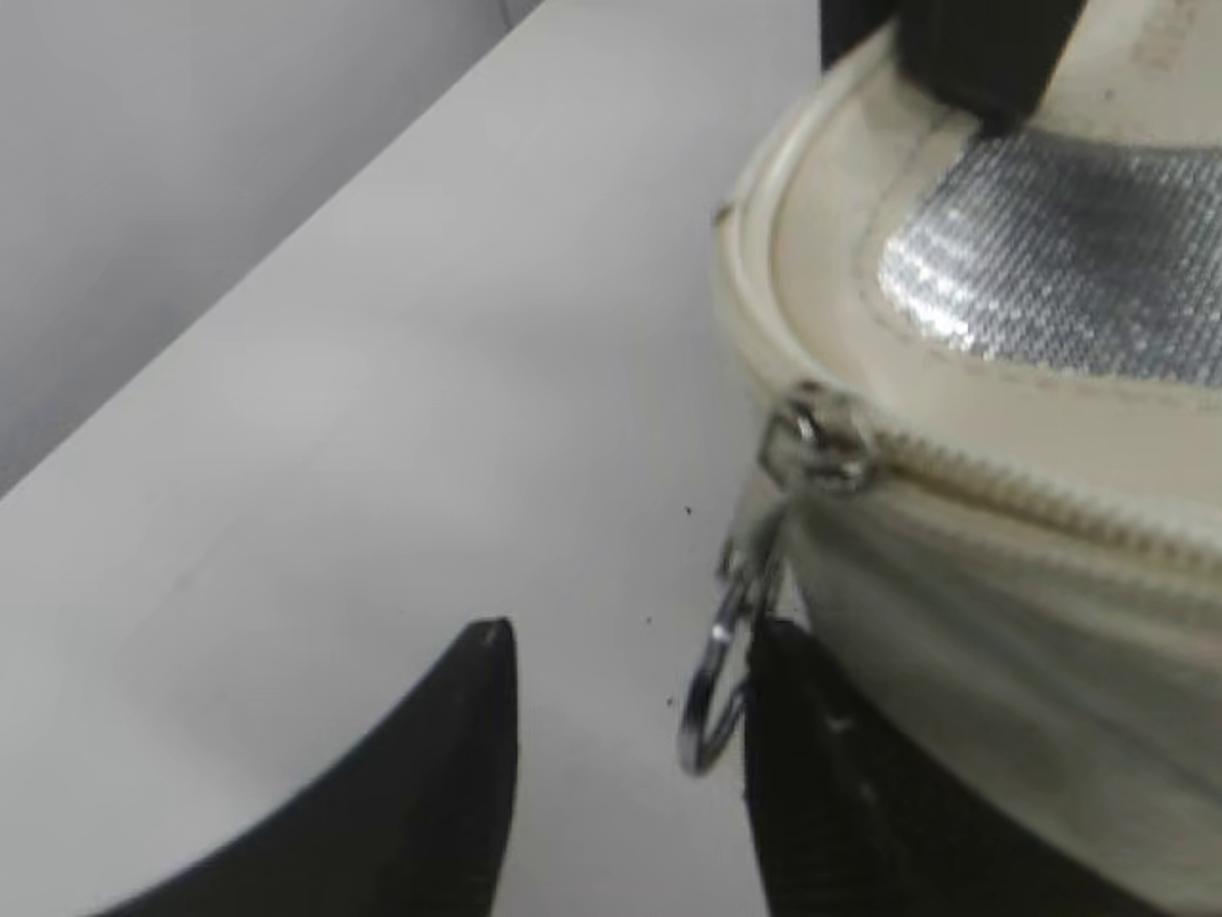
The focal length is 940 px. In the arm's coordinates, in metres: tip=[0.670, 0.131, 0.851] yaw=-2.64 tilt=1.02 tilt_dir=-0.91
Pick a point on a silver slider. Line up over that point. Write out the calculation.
Silver slider: pixel (821, 436)
Going straight down, the gripper lands at: (734, 862)
Gap right in the image ~ 0.028 m
Gap up in the image ~ 0.009 m
Image right, in the arm's axes = (cos(yaw), sin(yaw)) = (cos(-2.64), sin(-2.64)) = (-0.877, -0.481)
Image up, in the arm's axes = (-sin(yaw), cos(yaw)) = (0.481, -0.877)
Move = gap right * image right + gap up * image up = 0.028 * (-0.877, -0.481) + 0.009 * (0.481, -0.877) = (-0.020, -0.021) m
New position = tip + move = (0.670, 0.131) + (-0.020, -0.021) = (0.650, 0.110) m
Distance to move = sqrt((-0.020)**2 + (-0.021)**2) = 0.029 m
Lined up before the move (within 0.02 m)? 0.029 >= 0.02, so no
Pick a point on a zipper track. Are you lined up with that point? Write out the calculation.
Zipper track: pixel (1032, 493)
Going straight down, the gripper lands at: (734, 862)
Gap right in the image ~ 0.043 m
Gap up in the image ~ -0.001 m
Image right, in the arm's axes = (cos(yaw), sin(yaw)) = (cos(-2.64), sin(-2.64)) = (-0.877, -0.481)
Image up, in the arm's axes = (-sin(yaw), cos(yaw)) = (0.481, -0.877)
Move = gap right * image right + gap up * image up = 0.043 * (-0.877, -0.481) + (-0.001) * (0.481, -0.877) = (-0.038, -0.020) m
New position = tip + move = (0.670, 0.131) + (-0.038, -0.020) = (0.632, 0.111) m
Distance to move = sqrt((-0.038)**2 + (-0.020)**2) = 0.043 m
Lined up (within 0.02 m)? 0.043 >= 0.02, so no
